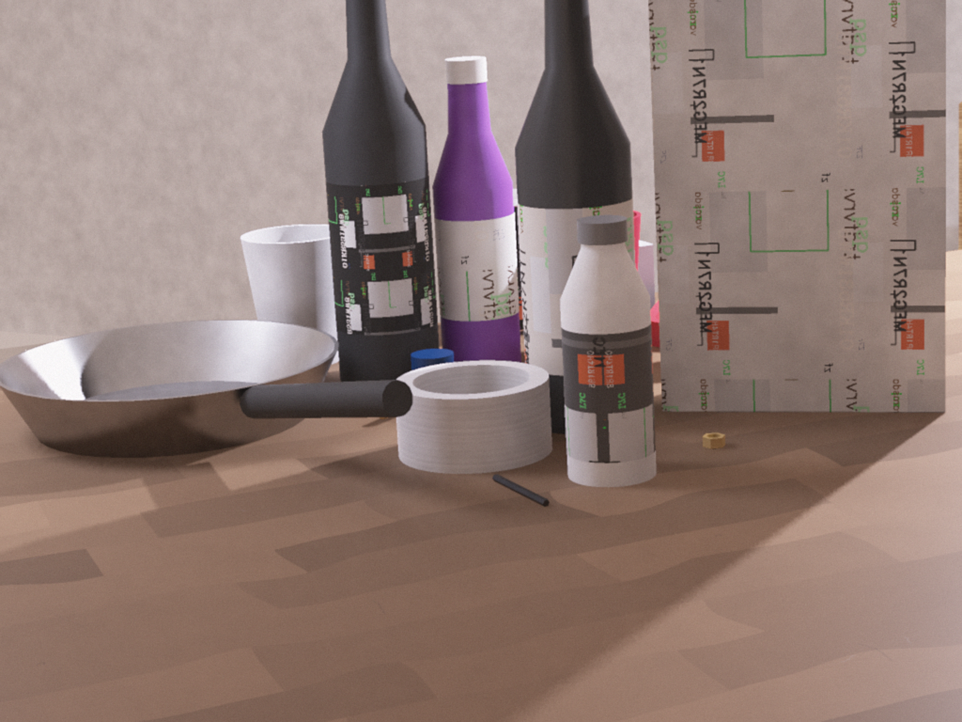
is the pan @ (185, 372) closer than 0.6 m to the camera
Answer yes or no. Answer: No
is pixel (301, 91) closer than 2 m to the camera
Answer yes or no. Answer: No
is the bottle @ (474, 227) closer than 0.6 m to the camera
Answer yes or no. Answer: No
